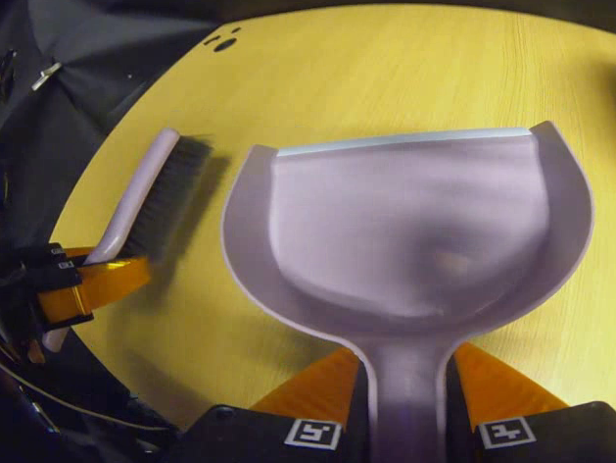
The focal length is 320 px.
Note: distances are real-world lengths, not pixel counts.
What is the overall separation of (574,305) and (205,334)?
314mm

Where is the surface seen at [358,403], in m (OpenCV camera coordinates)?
(0.012, 0.068, 0.094)

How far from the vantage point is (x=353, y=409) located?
91 millimetres

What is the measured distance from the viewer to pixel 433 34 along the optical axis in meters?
0.343

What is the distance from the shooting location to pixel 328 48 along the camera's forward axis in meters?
0.409

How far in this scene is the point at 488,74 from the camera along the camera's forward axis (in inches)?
10.94

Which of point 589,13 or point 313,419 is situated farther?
point 589,13

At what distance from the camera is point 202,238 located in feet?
1.073

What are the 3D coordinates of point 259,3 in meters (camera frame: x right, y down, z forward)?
(-0.154, -0.520, 0.493)

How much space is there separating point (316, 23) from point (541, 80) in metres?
0.406

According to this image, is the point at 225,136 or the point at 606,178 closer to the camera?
the point at 606,178

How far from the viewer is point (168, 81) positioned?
520mm

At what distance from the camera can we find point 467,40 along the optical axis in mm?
313

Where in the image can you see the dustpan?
[404,238]

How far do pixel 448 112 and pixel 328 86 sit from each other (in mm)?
166

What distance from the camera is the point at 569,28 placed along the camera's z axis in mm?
254

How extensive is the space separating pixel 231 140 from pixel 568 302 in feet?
1.344
